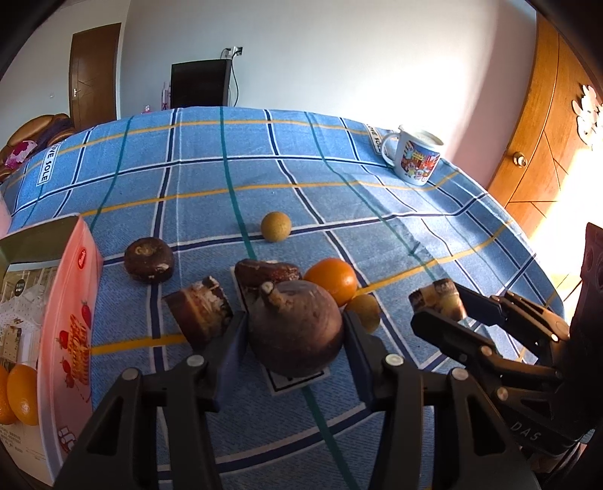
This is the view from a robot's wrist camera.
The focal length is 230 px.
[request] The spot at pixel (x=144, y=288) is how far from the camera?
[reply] Approx. 13.8 cm
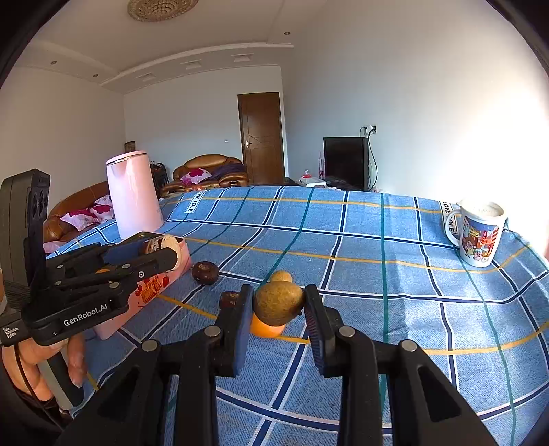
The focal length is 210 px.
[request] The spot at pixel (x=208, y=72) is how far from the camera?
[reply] Approx. 325.8 cm
